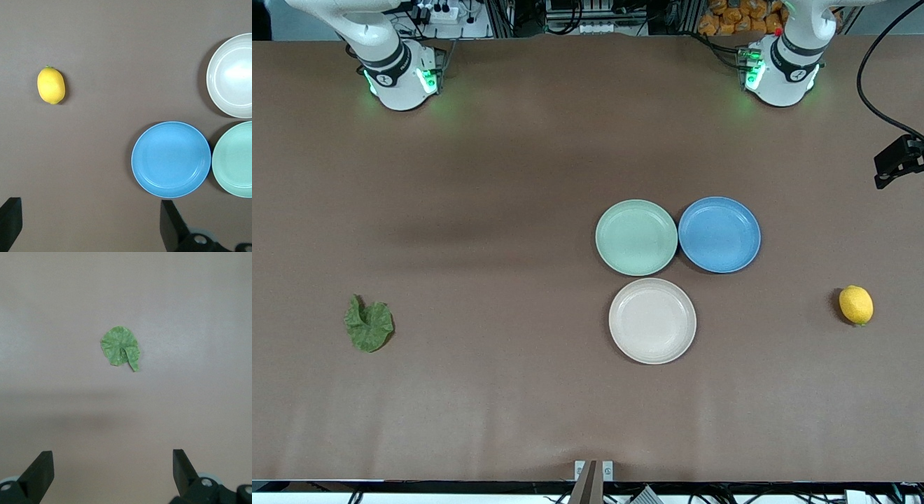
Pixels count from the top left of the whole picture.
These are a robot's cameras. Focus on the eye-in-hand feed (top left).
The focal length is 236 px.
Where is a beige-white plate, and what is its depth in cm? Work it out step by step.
Pixel: (248, 74)
Opposite edges: (249, 33), (249, 118)
Size in the image = 118 - 33 = 85 px
Physical size ≈ 20.0 cm
Distance from the camera = focal length * physical size / size in the image = 236 * 20.0 / 85 = 55.5 cm
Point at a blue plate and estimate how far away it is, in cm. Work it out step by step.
Pixel: (172, 159)
Opposite edges: (131, 160), (210, 160)
Size in the image = 210 - 131 = 79 px
Physical size ≈ 20.0 cm
Distance from the camera = focal length * physical size / size in the image = 236 * 20.0 / 79 = 59.7 cm
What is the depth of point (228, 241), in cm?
63.7
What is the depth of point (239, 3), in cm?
55.3
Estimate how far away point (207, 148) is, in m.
0.588
